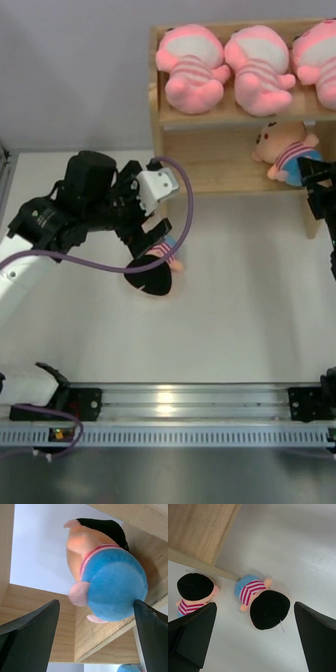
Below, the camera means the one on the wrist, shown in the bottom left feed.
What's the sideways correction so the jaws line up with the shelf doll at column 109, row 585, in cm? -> Maybe 1.3 centimeters right.
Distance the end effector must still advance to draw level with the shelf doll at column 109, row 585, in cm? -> 1.0 centimeters along the approach axis.
